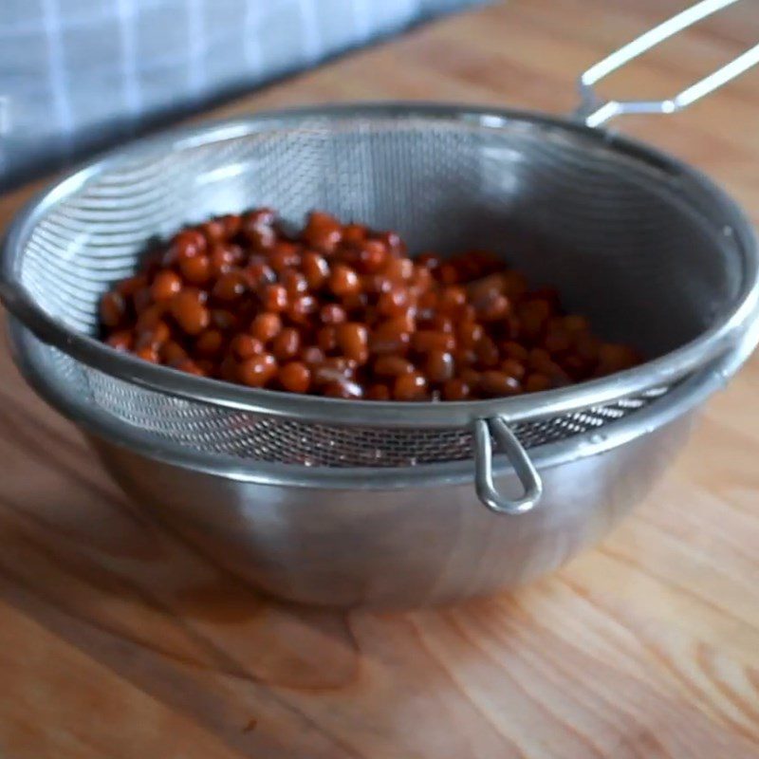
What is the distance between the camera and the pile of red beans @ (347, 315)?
Depth: 18.8 in.

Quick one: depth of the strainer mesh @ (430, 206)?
20.9 in, roughly.

